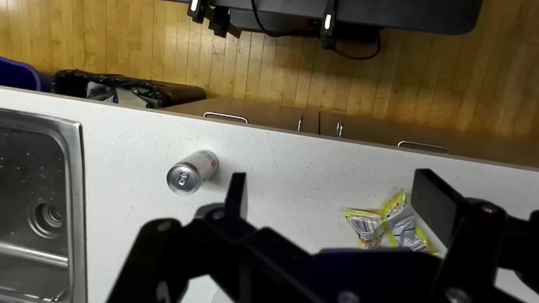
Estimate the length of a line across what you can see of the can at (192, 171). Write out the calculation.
Actual span ≈ 5.3 cm
Edge pixels: (182, 160), (203, 183)
Span in the image = √((203 - 182)² + (183 - 160)²) = 31 px
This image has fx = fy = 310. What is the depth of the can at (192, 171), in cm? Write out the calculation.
Distance from the camera = focal length × actual span / span in the image = 310 × 5.3 / 31 = 53.0 cm
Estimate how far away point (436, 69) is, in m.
1.289
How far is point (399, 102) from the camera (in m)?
1.340
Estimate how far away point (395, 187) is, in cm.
56.0
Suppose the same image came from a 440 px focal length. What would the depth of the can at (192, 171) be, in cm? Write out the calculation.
Distance from the camera = focal length × actual span / span in the image = 440 × 5.3 / 31 = 75.2 cm
